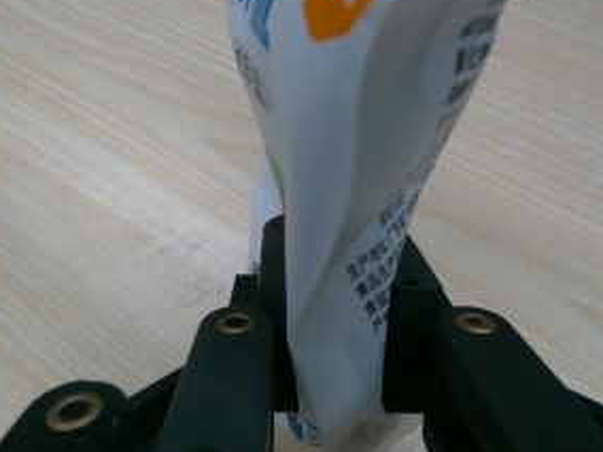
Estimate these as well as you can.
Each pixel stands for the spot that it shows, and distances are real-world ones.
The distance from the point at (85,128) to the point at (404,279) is 6.4 inches.
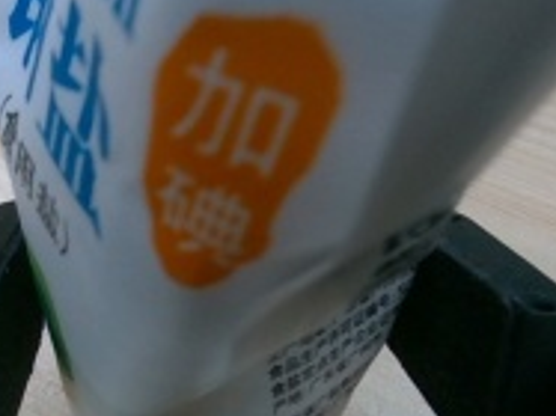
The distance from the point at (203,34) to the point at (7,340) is 2.0 inches.
